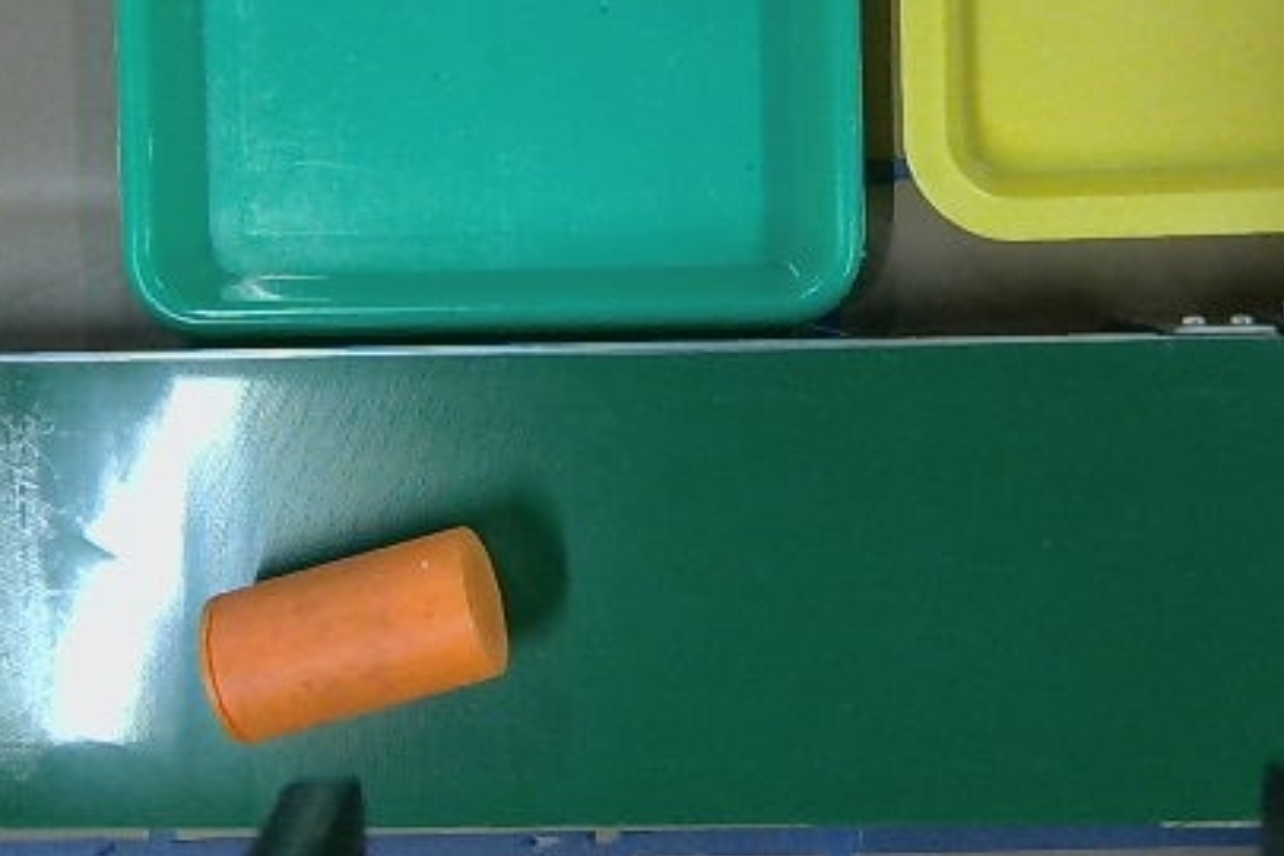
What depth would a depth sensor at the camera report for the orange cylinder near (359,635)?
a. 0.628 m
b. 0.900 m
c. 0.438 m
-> c. 0.438 m
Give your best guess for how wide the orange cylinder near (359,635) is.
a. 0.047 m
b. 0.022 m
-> a. 0.047 m
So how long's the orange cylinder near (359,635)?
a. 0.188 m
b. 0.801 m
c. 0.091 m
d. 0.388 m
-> c. 0.091 m
